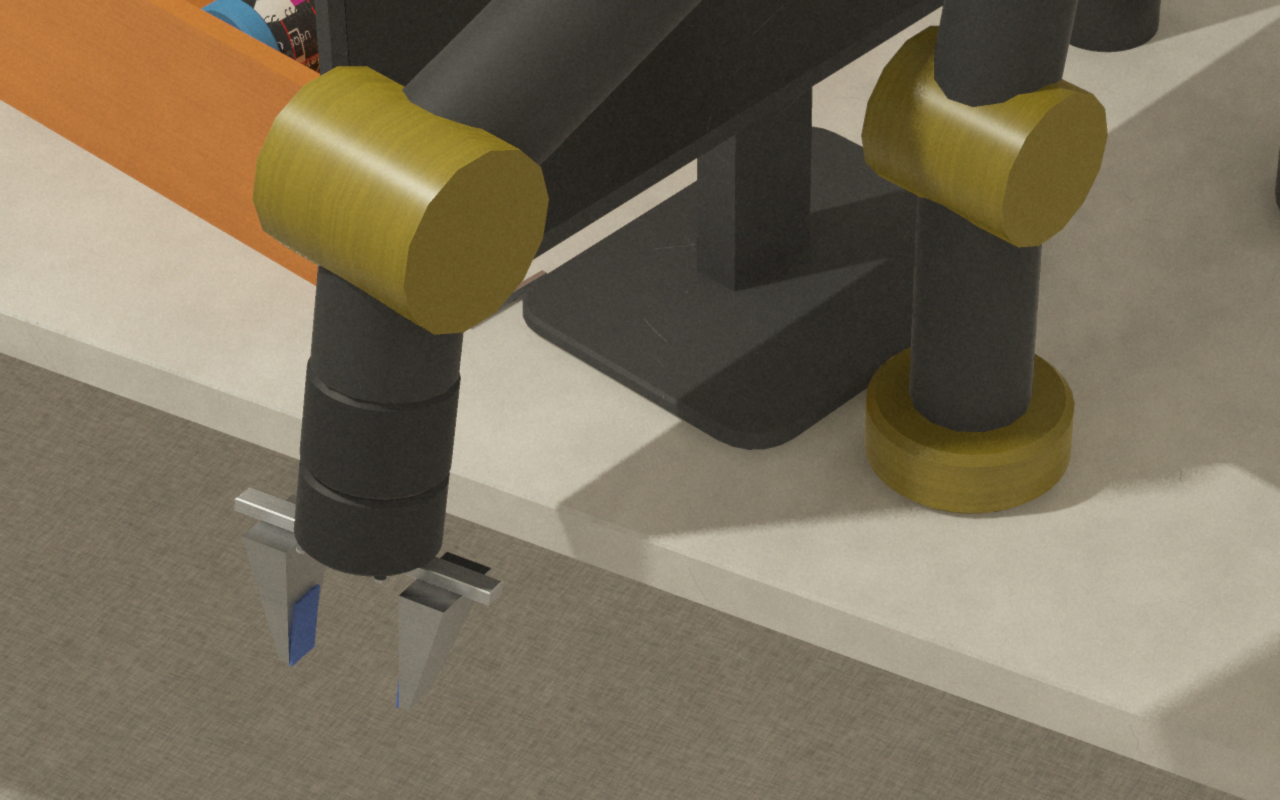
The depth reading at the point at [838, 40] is 6.0 feet.
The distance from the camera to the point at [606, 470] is 5.9 feet.
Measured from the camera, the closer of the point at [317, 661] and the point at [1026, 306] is the point at [1026, 306].
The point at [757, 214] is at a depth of 6.1 feet.
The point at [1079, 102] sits 5.4 feet from the camera.
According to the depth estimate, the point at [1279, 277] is 6.2 feet from the camera.
